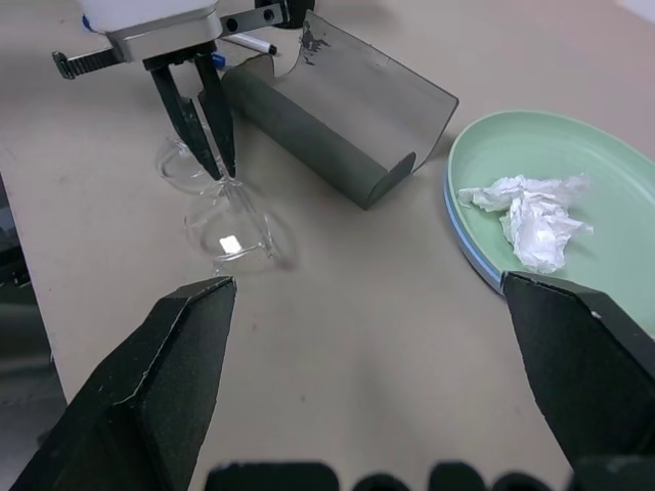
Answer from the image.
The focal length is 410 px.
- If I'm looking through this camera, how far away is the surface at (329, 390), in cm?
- roughly 20.4 centimeters
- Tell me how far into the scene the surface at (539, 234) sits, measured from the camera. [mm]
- roughly 259 millimeters
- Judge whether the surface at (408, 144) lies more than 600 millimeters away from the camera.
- no
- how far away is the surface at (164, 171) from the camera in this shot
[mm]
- roughly 271 millimeters
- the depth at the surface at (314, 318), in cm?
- roughly 22.5 centimeters
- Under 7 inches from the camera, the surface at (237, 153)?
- no
